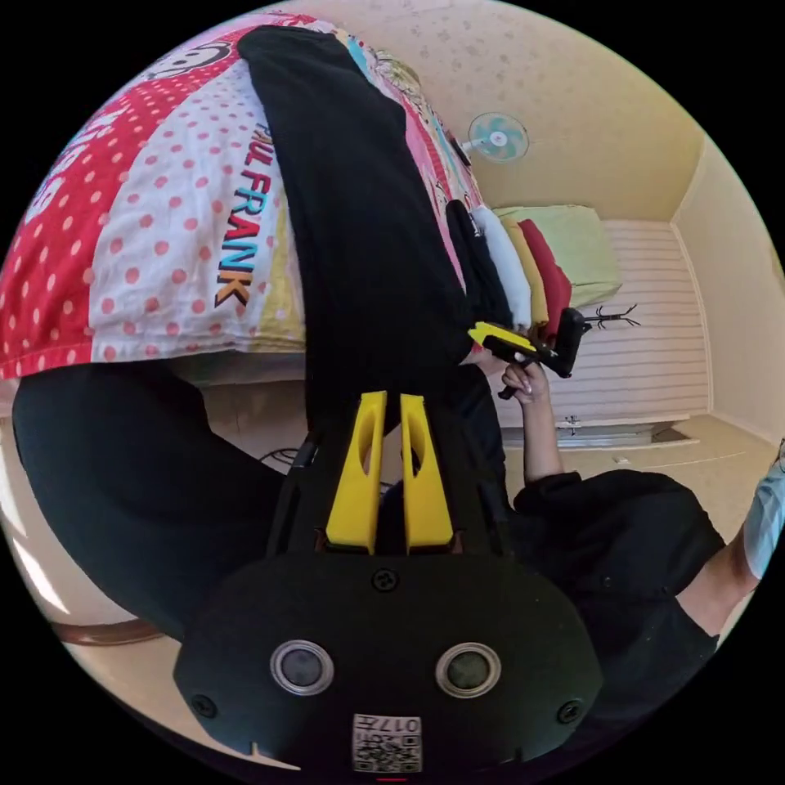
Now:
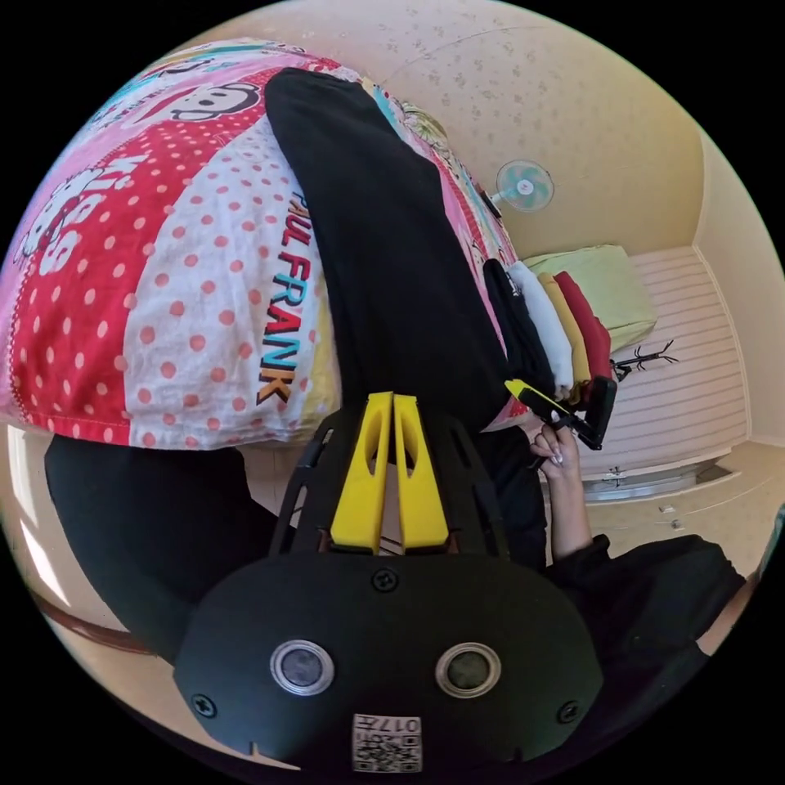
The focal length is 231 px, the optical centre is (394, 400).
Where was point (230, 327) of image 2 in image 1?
[192, 232]
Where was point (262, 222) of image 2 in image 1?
[227, 147]
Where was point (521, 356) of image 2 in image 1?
[480, 293]
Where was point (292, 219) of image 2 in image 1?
[255, 145]
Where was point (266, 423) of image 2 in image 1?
[226, 329]
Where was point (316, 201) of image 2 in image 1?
[281, 130]
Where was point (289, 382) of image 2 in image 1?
[247, 284]
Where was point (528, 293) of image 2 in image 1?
[490, 234]
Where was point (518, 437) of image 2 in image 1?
[476, 373]
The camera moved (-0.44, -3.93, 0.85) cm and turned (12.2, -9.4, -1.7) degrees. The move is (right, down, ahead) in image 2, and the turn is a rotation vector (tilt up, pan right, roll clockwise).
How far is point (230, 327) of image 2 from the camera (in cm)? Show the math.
Same point in image 1: (192, 232)
Lens distortion: too large to triangulate
Depth by eye ≈ 11.5 cm
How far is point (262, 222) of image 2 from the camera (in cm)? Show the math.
Same point in image 1: (227, 147)
Lens distortion: too large to triangulate
Depth by eye ≈ 12.3 cm
